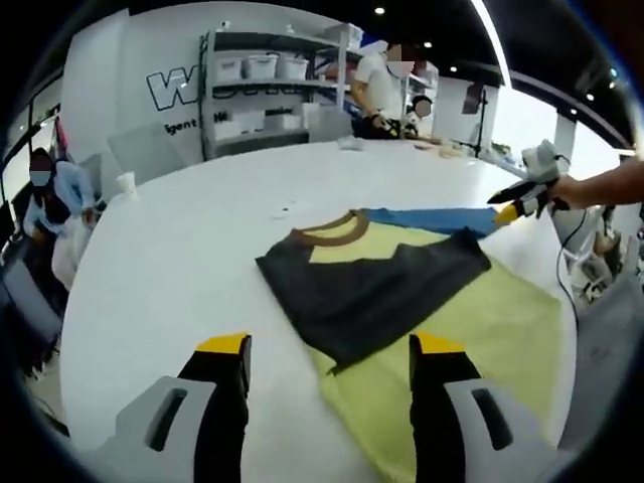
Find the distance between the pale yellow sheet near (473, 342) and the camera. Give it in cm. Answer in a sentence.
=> The z-distance from the camera to the pale yellow sheet near (473, 342) is 17.3 centimeters.
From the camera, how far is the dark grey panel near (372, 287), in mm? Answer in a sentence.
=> The camera is separated from the dark grey panel near (372, 287) by 234 millimeters.
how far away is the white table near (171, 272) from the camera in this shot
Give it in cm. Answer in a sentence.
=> The camera sees the white table near (171, 272) at a depth of 24.2 centimeters.
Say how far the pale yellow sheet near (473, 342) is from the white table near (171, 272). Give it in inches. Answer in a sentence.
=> The Euclidean distance from the pale yellow sheet near (473, 342) to the white table near (171, 272) measures 15.4 inches.
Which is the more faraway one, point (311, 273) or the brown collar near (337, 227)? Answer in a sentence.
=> Between point (311, 273) and the brown collar near (337, 227), the more distant from the lens is the brown collar near (337, 227).
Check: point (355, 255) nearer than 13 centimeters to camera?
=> No.
